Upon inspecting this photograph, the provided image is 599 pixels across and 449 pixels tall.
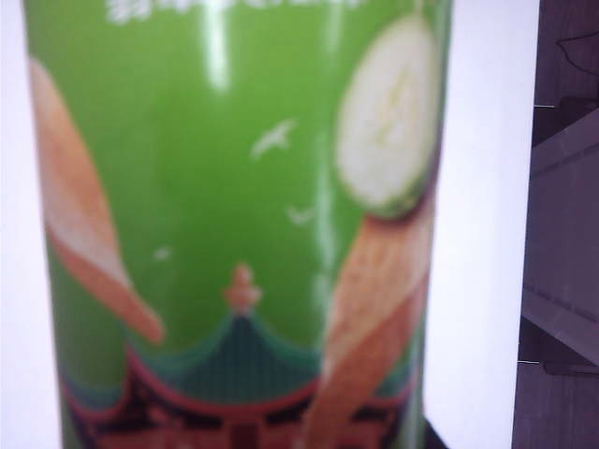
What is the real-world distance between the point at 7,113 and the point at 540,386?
1.25 metres

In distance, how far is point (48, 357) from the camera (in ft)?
1.16

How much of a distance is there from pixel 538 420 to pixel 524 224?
1018mm

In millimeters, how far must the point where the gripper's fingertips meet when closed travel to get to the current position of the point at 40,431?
358

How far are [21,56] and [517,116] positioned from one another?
16.15 inches

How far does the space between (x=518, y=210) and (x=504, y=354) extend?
0.11m

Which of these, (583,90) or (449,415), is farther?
(583,90)

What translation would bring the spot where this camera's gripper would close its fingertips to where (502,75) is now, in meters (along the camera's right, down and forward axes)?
(0.162, -0.156, 0.241)

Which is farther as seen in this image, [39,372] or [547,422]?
[547,422]

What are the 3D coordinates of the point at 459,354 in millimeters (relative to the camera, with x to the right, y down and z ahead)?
(119, 102, 336)

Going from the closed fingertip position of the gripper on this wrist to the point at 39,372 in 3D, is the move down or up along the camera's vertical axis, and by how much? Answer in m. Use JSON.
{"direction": "down", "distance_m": 0.084}

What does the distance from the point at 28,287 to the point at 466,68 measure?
398 millimetres

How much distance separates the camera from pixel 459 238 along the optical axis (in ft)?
1.11

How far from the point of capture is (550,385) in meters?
1.11

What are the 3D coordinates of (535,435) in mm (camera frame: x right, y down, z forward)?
(593, 545, 1106)

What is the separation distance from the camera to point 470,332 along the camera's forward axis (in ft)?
1.10

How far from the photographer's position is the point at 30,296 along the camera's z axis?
0.35 meters

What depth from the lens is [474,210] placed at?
0.34 meters

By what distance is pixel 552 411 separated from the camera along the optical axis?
3.629 ft

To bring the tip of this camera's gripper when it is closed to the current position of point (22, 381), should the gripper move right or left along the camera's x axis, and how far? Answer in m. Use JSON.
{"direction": "left", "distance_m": 0.227}

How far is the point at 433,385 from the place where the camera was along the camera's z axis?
337 millimetres

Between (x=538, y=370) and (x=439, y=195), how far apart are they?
1.01 m

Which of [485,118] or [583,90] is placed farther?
[583,90]

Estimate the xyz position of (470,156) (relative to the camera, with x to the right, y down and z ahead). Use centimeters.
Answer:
(12.9, -5.5, 33.7)

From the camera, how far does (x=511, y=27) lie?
33.6 cm
